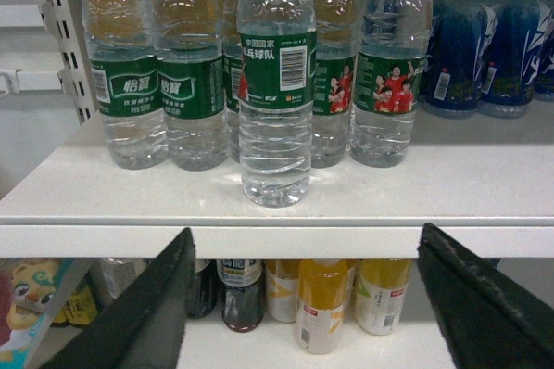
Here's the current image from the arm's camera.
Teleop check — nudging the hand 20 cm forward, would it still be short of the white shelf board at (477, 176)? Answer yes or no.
Yes

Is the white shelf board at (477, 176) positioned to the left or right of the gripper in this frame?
Right

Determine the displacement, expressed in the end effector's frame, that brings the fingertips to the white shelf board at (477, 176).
Right 20.2 cm; down 14.0 cm; forward 24.4 cm

